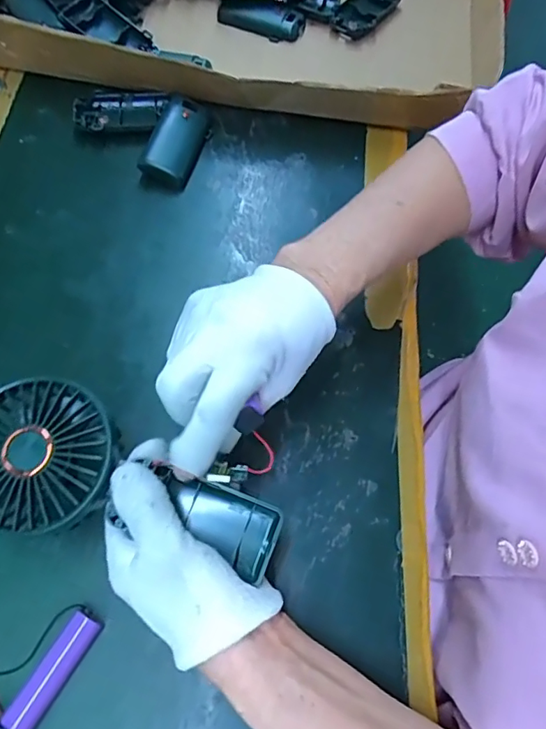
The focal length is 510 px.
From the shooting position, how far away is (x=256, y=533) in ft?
0.985

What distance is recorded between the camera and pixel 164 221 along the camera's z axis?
0.459m

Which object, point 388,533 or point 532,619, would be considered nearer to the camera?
point 532,619

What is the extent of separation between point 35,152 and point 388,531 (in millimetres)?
450

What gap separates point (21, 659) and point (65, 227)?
0.324m

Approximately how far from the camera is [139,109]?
49.1 centimetres

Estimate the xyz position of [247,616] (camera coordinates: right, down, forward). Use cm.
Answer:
(-1.3, 12.8, 26.3)

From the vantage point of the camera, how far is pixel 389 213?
335 mm

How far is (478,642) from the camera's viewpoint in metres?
0.274

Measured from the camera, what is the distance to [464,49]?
0.577 meters

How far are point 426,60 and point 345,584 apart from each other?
55.1 centimetres

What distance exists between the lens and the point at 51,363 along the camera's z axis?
0.391 metres

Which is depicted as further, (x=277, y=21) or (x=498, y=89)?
(x=277, y=21)

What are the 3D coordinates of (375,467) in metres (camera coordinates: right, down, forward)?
(0.074, 0.074, 0.371)

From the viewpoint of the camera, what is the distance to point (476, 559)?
0.287m

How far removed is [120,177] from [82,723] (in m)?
0.422

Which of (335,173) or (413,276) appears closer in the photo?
(413,276)

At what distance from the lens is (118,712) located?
11.85 inches

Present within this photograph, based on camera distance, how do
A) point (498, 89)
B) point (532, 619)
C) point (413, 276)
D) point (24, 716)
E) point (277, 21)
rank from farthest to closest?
point (277, 21)
point (413, 276)
point (498, 89)
point (24, 716)
point (532, 619)

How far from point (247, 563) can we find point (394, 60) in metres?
0.539

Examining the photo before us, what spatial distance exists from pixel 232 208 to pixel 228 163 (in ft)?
0.176

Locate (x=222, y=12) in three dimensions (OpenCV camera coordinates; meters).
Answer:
(-0.056, -0.386, 0.560)

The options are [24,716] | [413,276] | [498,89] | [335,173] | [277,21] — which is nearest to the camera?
[24,716]
